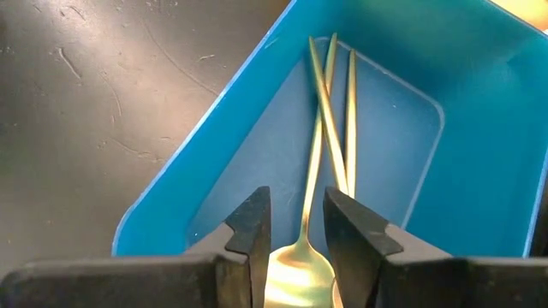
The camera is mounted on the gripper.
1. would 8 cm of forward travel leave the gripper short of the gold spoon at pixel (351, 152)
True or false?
false
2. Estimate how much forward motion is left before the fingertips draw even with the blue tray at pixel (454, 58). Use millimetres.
85 mm
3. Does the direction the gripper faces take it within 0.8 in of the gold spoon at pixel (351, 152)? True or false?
false
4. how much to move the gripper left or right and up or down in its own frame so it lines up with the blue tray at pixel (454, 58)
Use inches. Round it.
right 4 in; up 2 in
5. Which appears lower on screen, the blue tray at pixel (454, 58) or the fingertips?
the fingertips
